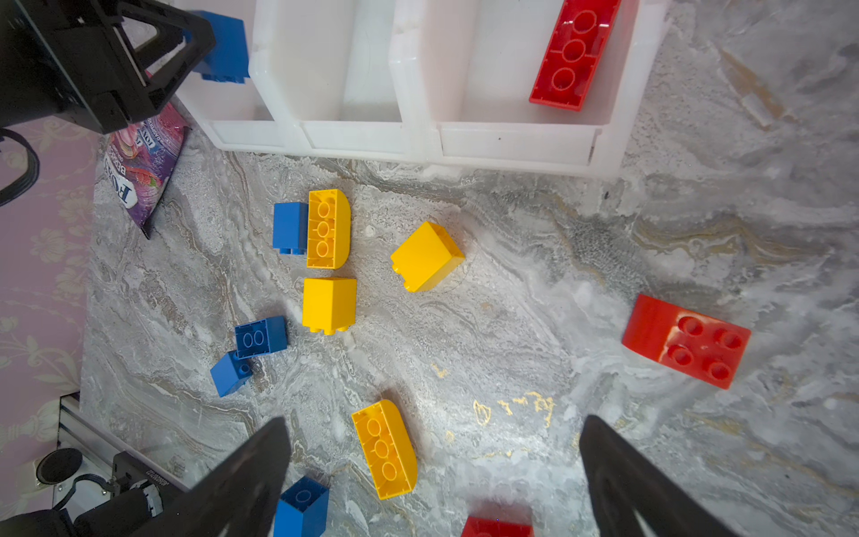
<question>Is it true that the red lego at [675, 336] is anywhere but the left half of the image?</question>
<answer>yes</answer>
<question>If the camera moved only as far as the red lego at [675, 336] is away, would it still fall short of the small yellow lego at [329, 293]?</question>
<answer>yes</answer>
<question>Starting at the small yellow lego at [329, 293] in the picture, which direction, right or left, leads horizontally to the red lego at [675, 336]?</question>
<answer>right</answer>
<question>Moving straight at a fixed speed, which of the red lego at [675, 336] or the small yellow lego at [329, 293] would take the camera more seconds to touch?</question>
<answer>the small yellow lego</answer>
